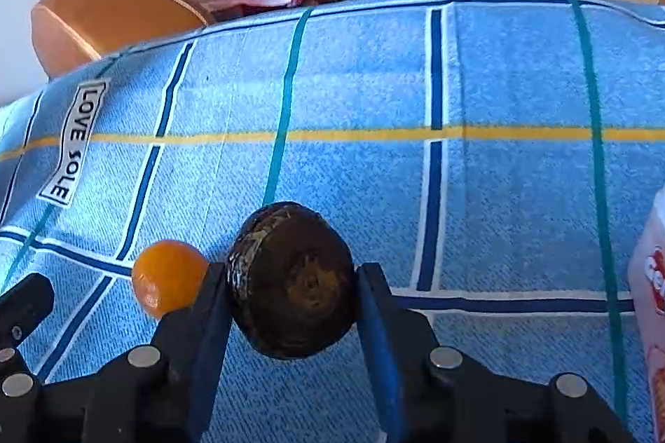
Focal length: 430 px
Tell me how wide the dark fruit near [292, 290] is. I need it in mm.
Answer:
Approximately 33 mm
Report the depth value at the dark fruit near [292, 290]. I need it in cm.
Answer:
Approximately 10.4 cm
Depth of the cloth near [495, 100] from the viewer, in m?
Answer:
Approximately 0.182 m
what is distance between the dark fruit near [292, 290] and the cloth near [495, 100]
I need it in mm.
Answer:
Approximately 137 mm
